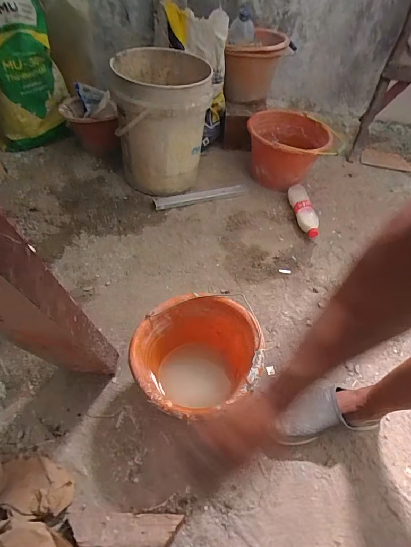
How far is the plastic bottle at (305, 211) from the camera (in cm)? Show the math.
Edges: (293, 185), (314, 238)
True size: about 19.3 cm
Size in pixels = sqrt((314 - 293)^2 + (238 - 185)^2) = 57 px
Focal length: about 350 px
Distance = focal length * true size / size in pixels = 350 * 19.3 / 57 = 118.5 cm
